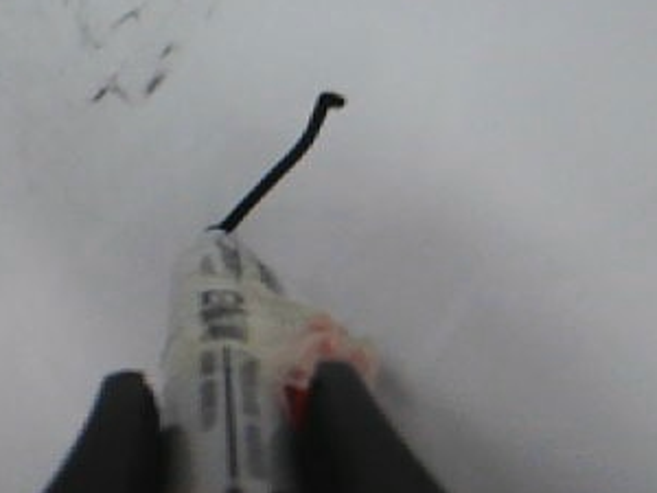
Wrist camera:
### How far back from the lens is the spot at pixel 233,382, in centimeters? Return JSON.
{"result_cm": 11.9}

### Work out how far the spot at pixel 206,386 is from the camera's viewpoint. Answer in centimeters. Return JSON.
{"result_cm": 11.8}

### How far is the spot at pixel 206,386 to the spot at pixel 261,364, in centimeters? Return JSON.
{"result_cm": 1.0}

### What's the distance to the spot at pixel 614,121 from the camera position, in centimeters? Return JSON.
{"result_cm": 16.5}

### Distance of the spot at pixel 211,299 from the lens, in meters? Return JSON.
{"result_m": 0.144}

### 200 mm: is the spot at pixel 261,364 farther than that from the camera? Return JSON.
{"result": false}

